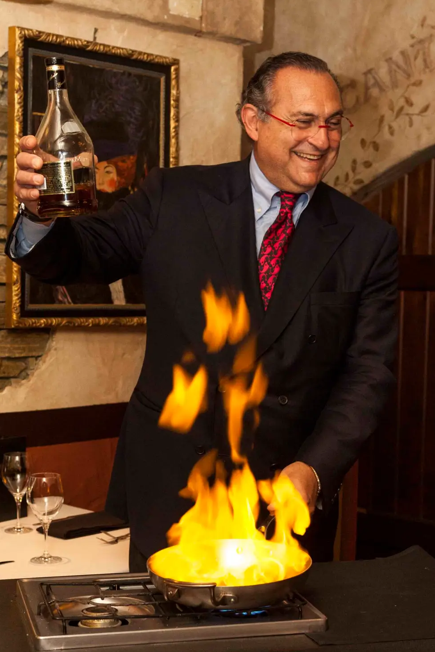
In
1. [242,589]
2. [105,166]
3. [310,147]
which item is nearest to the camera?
[242,589]

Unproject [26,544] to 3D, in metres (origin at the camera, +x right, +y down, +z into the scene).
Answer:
(-0.57, 0.65, 2.97)

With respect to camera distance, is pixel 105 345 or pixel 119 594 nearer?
pixel 119 594

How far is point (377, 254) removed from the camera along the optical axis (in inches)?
105

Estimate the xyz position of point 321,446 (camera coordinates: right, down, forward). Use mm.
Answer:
(230, 268, 2215)

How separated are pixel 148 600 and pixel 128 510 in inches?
34.9

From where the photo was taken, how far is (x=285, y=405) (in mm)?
2513

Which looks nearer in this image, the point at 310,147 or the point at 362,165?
the point at 310,147

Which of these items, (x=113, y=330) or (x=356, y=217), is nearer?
(x=356, y=217)

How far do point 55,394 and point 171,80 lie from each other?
138 centimetres

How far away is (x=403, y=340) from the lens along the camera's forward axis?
4.68 m

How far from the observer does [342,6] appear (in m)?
4.54

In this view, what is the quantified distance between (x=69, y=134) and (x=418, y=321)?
100 inches

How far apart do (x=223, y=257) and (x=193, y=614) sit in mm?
1168

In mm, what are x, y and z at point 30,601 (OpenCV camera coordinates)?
(-318, 470, 1699)

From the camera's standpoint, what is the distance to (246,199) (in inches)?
105

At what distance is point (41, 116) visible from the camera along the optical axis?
3690mm

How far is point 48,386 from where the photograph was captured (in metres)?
3.90

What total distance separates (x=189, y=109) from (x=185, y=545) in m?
2.77

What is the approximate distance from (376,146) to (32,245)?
263 centimetres

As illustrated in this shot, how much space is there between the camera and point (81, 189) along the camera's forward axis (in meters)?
2.17

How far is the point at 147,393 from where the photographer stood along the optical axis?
8.45ft

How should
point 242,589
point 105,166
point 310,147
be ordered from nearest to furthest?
point 242,589, point 310,147, point 105,166
